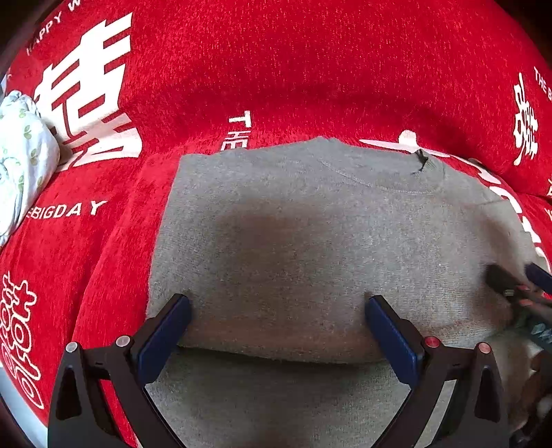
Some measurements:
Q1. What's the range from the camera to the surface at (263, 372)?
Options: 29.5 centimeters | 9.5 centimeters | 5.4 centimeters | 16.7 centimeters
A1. 9.5 centimeters

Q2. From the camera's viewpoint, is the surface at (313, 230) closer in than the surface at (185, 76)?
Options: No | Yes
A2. Yes

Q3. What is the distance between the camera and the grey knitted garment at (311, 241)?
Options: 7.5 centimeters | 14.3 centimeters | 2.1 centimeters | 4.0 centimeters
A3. 14.3 centimeters

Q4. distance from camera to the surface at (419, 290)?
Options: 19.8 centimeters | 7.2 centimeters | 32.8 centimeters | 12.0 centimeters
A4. 12.0 centimeters

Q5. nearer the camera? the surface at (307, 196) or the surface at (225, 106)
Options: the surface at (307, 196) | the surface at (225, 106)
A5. the surface at (307, 196)

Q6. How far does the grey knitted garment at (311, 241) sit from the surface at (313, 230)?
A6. 1.0 centimeters.

